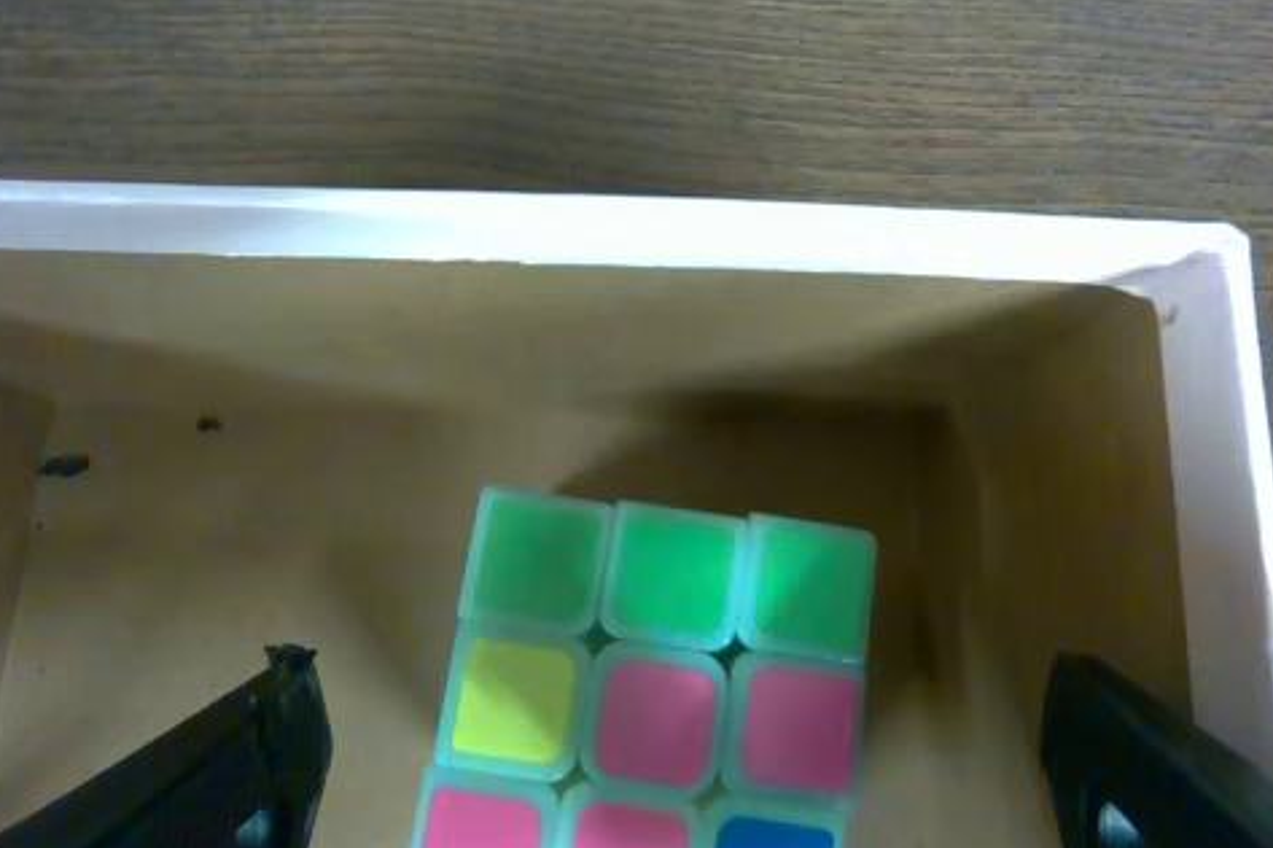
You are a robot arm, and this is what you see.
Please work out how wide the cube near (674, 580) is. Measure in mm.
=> 18 millimetres
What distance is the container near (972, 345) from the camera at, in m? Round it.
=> 0.12 metres
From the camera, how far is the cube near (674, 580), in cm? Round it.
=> 12 centimetres
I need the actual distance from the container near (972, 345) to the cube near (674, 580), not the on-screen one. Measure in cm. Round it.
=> 5 centimetres
